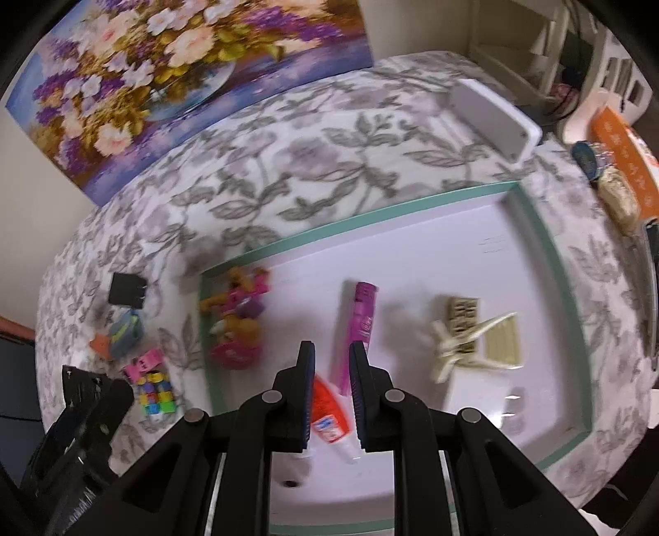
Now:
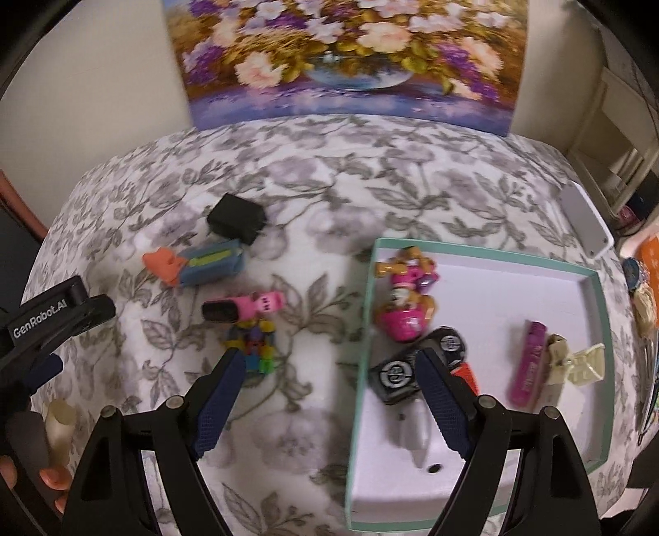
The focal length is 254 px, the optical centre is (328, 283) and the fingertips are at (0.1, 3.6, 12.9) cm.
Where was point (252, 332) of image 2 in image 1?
[145, 386]
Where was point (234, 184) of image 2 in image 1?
[121, 257]
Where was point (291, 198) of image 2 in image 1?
[158, 252]
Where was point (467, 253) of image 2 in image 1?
[300, 242]
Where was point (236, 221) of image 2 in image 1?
[123, 297]
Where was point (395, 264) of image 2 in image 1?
[215, 295]
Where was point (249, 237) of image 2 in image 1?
[137, 304]
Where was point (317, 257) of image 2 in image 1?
[181, 301]
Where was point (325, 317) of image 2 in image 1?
[196, 354]
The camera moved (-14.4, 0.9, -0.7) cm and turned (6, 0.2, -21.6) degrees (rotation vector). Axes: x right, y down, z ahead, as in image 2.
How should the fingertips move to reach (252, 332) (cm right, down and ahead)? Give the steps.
In image 1: (145, 386)
Lens distortion: too large to triangulate
Depth ≈ 17.5 cm
Right of the camera ≈ -5.5 cm
Down from the camera ≈ 3.5 cm
From the fingertips = (right, down, depth) − fingertips = (-5.5, 3.5, 17.5) − (0.1, 3.6, 12.9) = (-5.6, -0.1, 4.6) cm
Between the fingers? no
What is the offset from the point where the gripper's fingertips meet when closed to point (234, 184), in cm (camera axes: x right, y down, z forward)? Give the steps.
In image 1: (121, 257)
Lens distortion: too large to triangulate
Depth ≈ 27.6 cm
Right of the camera ≈ -11.4 cm
Down from the camera ≈ -12.1 cm
From the fingertips = (right, down, depth) − fingertips = (-11.4, -12.1, 27.6) − (0.1, 3.6, 12.9) = (-11.5, -15.7, 14.7) cm
Between the fingers? no
